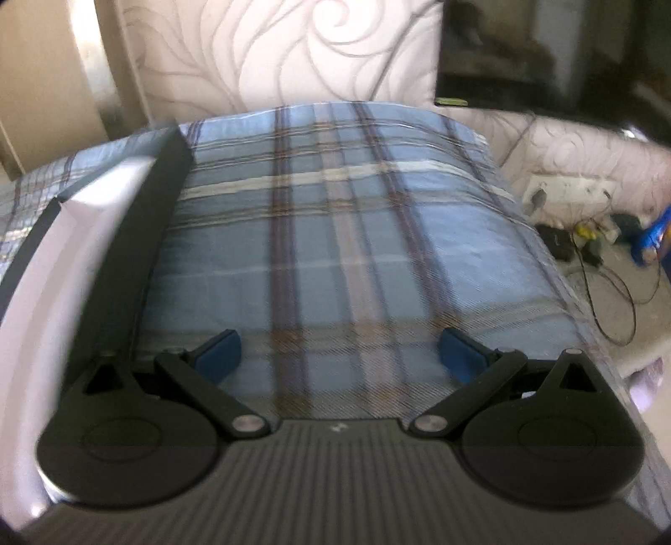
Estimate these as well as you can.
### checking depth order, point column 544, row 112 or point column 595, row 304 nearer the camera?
Point column 544, row 112.

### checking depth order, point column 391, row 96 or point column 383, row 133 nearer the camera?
Point column 383, row 133.

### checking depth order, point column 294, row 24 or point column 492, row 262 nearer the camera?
Point column 492, row 262.

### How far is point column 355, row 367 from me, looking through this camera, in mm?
149 mm.

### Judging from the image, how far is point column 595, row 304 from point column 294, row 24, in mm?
841 mm.

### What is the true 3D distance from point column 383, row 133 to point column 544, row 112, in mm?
318 mm.

